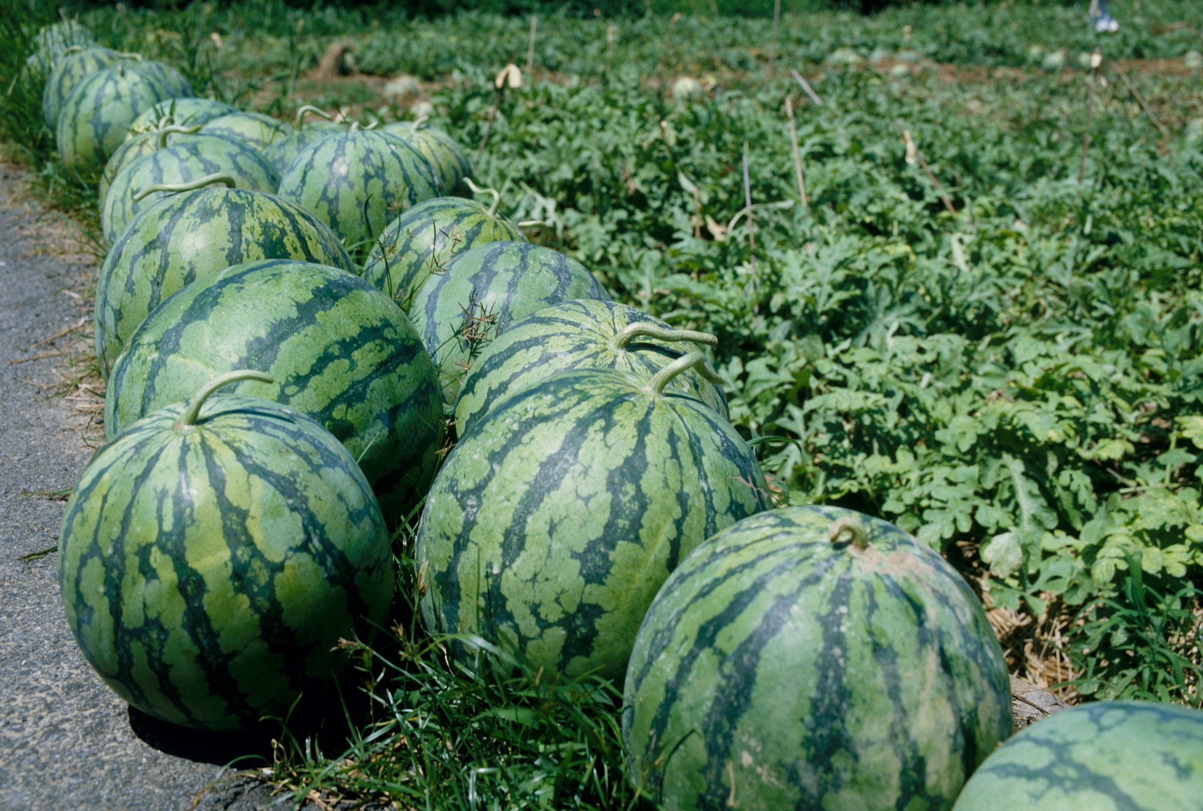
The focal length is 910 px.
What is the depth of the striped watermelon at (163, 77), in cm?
539.5
